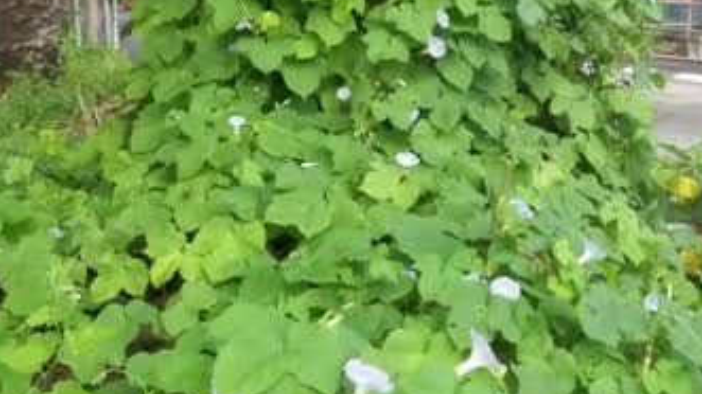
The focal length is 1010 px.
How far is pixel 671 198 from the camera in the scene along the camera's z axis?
2.89m

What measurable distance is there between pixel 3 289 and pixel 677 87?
1157 centimetres

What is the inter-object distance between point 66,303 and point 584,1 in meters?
1.42

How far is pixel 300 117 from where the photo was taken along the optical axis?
2077 mm

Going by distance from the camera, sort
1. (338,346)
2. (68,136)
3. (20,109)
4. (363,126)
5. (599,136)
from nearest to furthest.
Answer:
(338,346) → (363,126) → (599,136) → (68,136) → (20,109)

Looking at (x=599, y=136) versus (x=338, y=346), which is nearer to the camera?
(x=338, y=346)

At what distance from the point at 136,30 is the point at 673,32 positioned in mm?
14023

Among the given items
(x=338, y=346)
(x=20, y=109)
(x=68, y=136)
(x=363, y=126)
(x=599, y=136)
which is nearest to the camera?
(x=338, y=346)

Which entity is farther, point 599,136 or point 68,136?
point 68,136

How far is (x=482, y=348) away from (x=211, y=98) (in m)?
0.99

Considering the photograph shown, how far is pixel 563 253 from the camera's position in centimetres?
157

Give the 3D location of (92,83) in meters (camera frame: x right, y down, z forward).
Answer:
(-1.31, -0.57, 5.11)

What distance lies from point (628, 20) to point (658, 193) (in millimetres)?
506

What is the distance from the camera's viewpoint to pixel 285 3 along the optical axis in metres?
2.13

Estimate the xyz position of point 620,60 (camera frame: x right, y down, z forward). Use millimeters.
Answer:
(727, -369, 2723)

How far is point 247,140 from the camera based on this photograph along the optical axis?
1968 mm

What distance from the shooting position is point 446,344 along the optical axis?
4.34ft

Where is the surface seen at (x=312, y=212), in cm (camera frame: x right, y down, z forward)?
(-6, 3, 171)

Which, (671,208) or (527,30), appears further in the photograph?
(671,208)

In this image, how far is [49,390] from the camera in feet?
4.72

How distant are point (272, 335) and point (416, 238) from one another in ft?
1.68

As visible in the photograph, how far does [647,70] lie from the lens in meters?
2.98

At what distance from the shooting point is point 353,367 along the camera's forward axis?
3.66 feet
